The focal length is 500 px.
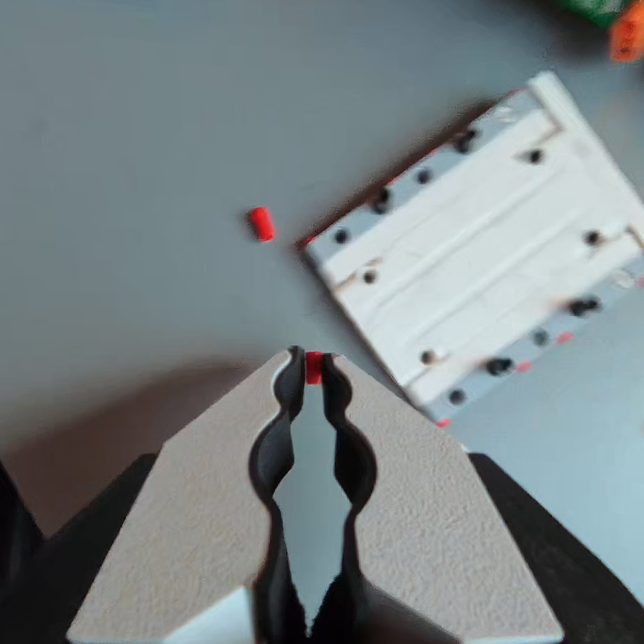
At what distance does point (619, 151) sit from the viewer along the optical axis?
19.2 centimetres

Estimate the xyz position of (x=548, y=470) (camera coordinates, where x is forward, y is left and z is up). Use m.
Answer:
(0.165, -0.078, -0.052)

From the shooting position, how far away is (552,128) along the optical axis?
0.568ft

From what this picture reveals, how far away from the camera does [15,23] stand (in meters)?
0.184

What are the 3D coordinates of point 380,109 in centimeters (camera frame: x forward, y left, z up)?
(18.9, -2.0, 6.9)

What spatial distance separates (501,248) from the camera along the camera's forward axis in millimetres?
167

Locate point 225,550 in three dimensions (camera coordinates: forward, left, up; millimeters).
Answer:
(71, 14, -35)

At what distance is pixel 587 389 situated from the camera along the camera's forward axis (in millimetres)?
172

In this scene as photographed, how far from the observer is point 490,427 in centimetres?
16.6

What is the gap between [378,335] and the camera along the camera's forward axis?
0.163 meters

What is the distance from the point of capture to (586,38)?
0.657 feet

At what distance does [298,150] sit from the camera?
18.3 centimetres
